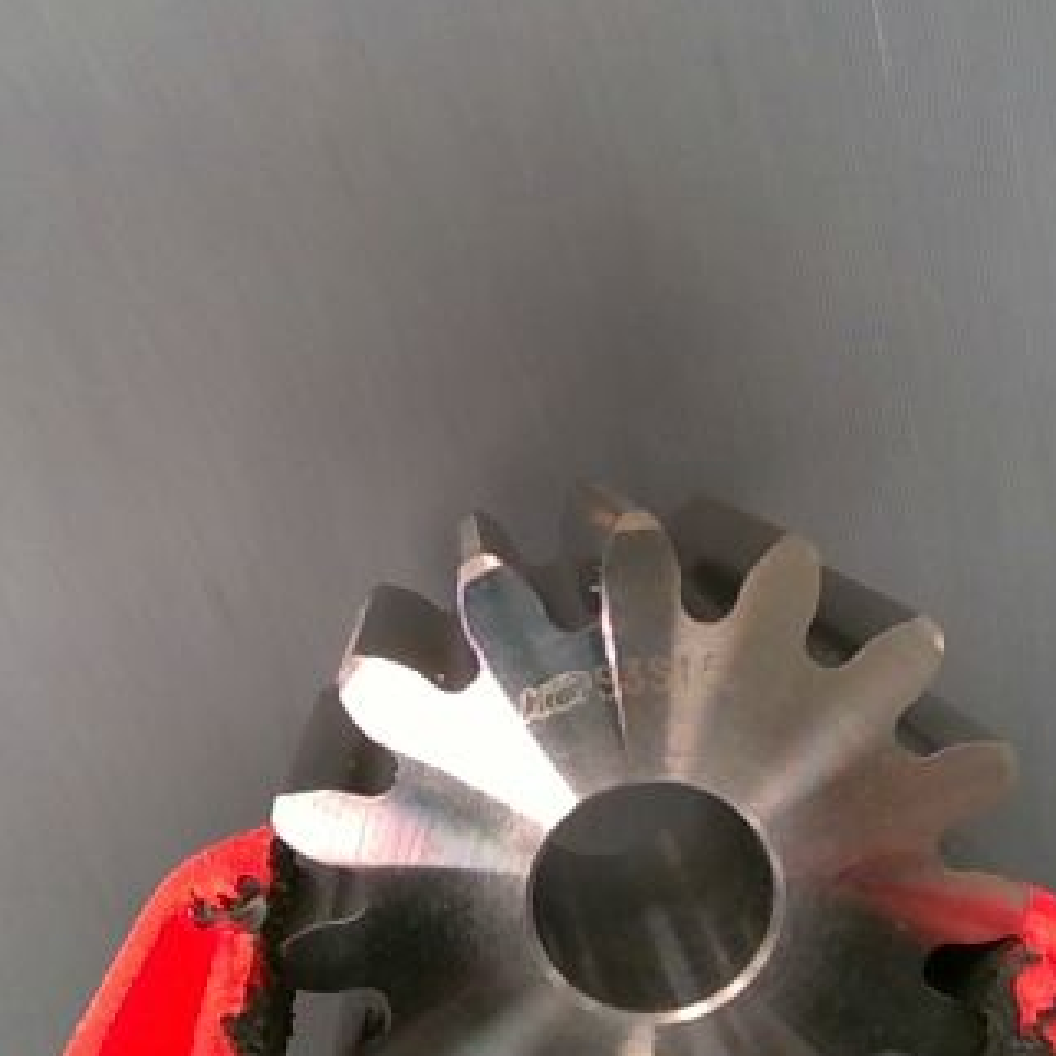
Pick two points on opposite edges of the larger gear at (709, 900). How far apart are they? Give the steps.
True size ≈ 4.4 cm
Opposite edges: (308, 741), (935, 991)
Size in pixels = sqrt((935 - 308)^2 + (991 - 741)^2) = 675 px
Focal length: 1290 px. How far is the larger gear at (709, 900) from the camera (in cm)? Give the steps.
Distance = focal length * true size / size in pixels = 1290 * 4.4 / 675 = 8.4 cm
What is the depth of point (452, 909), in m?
0.081
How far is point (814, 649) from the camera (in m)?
0.083
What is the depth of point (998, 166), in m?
0.139
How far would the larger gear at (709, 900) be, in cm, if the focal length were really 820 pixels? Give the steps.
Distance = focal length * true size / size in pixels = 820 * 4.4 / 675 = 5.3 cm
